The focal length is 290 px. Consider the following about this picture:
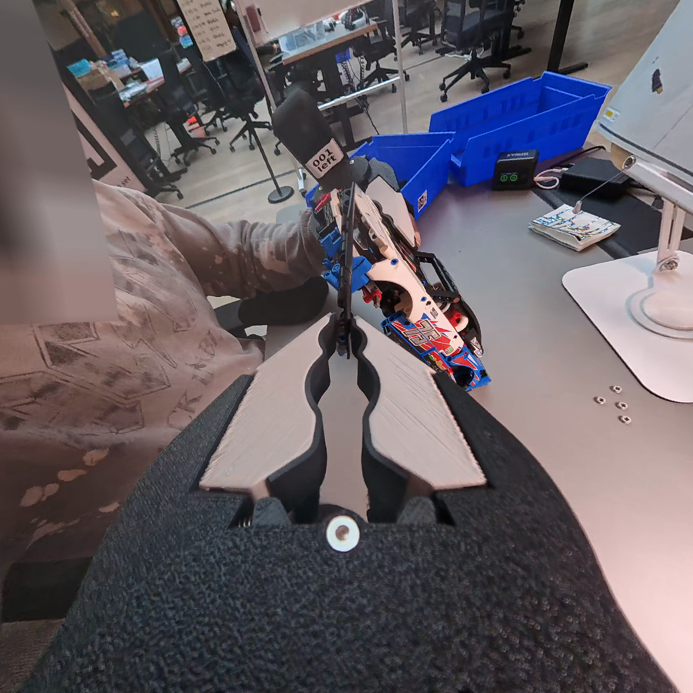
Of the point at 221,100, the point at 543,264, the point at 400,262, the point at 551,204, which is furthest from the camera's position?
the point at 221,100

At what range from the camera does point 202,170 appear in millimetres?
3665

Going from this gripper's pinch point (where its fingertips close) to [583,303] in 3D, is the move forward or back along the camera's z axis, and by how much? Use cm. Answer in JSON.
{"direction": "forward", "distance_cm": 25.5}

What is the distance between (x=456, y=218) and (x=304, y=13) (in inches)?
86.26

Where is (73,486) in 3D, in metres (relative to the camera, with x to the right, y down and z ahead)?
(-0.261, 0.133, 0.278)

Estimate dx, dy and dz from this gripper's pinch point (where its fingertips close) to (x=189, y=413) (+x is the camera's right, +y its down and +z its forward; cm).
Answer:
(-20.4, 10.2, 22.6)

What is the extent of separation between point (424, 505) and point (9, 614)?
0.582 meters

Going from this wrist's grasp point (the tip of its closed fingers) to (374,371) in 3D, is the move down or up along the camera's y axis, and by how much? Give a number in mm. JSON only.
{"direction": "down", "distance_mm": 23}

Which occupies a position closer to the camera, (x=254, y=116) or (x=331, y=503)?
(x=331, y=503)

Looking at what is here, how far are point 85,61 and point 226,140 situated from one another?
1664 millimetres

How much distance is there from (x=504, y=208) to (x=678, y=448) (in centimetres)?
48.2

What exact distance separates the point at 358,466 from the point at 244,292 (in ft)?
1.251

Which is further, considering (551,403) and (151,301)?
(151,301)

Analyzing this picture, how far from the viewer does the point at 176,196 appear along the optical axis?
3366 mm

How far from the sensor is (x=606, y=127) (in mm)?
351

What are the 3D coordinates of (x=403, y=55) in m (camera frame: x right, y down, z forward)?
(0.873, -4.443, 4.438)

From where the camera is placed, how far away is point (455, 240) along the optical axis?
0.565m

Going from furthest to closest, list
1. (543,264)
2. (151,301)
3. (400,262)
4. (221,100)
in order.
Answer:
(221,100) → (543,264) → (151,301) → (400,262)

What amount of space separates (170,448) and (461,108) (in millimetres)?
939

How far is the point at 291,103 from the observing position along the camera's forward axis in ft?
0.856

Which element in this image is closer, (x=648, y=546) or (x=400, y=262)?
(x=400, y=262)

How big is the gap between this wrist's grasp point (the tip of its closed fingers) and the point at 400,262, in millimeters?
84

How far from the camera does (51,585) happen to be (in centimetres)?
32.2

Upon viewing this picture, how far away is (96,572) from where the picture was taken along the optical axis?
0.164 feet

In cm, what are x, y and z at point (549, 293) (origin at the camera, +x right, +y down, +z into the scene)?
(30.4, -7.9, 43.5)

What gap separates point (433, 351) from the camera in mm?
278

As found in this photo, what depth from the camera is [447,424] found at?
78 millimetres
